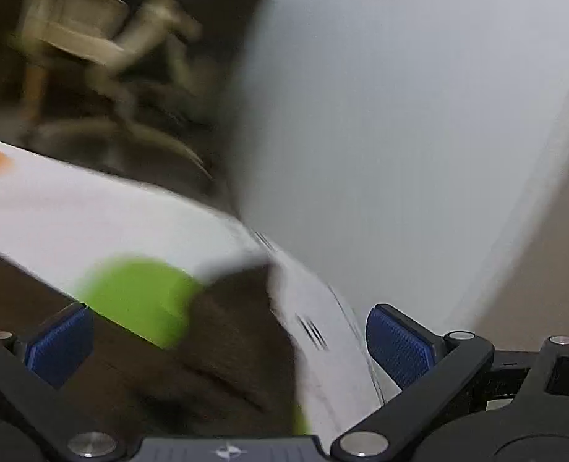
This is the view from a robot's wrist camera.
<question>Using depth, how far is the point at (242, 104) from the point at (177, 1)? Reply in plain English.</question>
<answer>Best guess: 0.595 metres.</answer>
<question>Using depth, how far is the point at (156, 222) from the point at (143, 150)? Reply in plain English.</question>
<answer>Best guess: 1.243 metres.</answer>
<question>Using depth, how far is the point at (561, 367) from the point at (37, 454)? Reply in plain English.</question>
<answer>Best guess: 0.093 metres.</answer>
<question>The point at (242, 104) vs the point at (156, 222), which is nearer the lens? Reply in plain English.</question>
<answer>That's the point at (156, 222).</answer>
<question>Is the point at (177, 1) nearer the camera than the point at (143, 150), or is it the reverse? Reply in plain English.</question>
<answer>The point at (177, 1) is closer to the camera.</answer>
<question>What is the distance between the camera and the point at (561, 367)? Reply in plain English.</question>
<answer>It's about 0.079 metres away.</answer>
